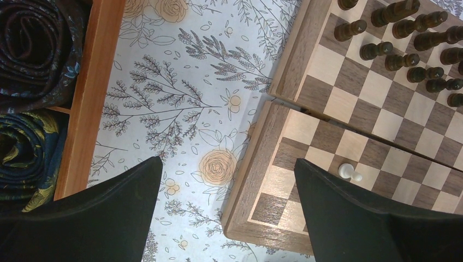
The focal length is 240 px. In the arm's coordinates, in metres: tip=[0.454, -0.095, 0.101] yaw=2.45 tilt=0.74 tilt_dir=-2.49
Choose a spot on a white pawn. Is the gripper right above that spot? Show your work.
White pawn: at (346, 171)
Where the gripper would land: (211, 137)
Error right in the picture ≈ 0.135 m
Error up in the picture ≈ -0.034 m
Picture right, in the arm's axes = (cos(yaw), sin(yaw)) = (cos(2.45), sin(2.45)) = (-0.770, 0.638)
Picture up, in the arm's axes = (-sin(yaw), cos(yaw)) = (-0.638, -0.770)
Move = error right · picture right + error up · picture up = 0.135 · (-0.770, 0.638) + (-0.034) · (-0.638, -0.770) = (-0.082, 0.112) m
Goal = tip + move = (0.454, -0.095) + (-0.082, 0.112) = (0.372, 0.017) m
Distance to move = √((-0.082)² + 0.112²) = 0.139 m
Lined up (within 0.02 m)? 0.139 ≥ 0.02, so no
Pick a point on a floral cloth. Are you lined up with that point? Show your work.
Floral cloth: at (43, 24)
Where the gripper would land: (211, 137)
Error right in the picture ≈ -0.125 m
Error up in the picture ≈ 0.094 m
Picture right, in the arm's axes = (cos(yaw), sin(yaw)) = (cos(2.45), sin(2.45)) = (-0.770, 0.638)
Picture up, in the arm's axes = (-sin(yaw), cos(yaw)) = (-0.638, -0.770)
Move = error right · picture right + error up · picture up = -0.125 · (-0.770, 0.638) + 0.094 · (-0.638, -0.770) = (0.036, -0.152) m
Goal = tip + move = (0.454, -0.095) + (0.036, -0.152) = (0.490, -0.247) m
Distance to move = √(0.036² + (-0.152)²) = 0.156 m
Lined up (within 0.02 m)? 0.156 ≥ 0.02, so no
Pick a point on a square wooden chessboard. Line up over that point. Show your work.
Square wooden chessboard: at (262, 218)
Where the gripper would land: (211, 137)
Error right in the picture ≈ 0.049 m
Error up in the picture ≈ -0.081 m
Picture right, in the arm's axes = (cos(yaw), sin(yaw)) = (cos(2.45), sin(2.45)) = (-0.770, 0.638)
Picture up, in the arm's axes = (-sin(yaw), cos(yaw)) = (-0.638, -0.770)
Move = error right · picture right + error up · picture up = 0.049 · (-0.770, 0.638) + (-0.081) · (-0.638, -0.770) = (0.014, 0.094) m
Goal = tip + move = (0.454, -0.095) + (0.014, 0.094) = (0.468, -0.001) m
Distance to move = √(0.014² + 0.094²) = 0.095 m
Lined up before moving (within 0.02 m)? 0.095 ≥ 0.02, so no
